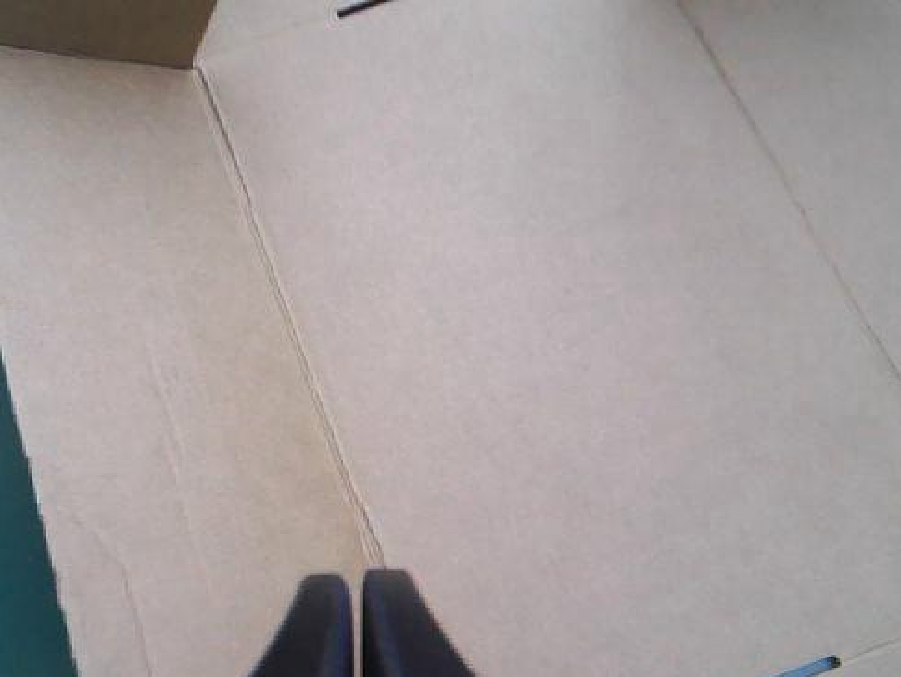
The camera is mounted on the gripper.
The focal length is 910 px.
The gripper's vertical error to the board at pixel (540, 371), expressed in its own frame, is 29 millimeters down.
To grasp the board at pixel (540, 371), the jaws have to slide right.
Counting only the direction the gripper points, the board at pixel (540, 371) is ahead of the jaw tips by 191 millimeters.
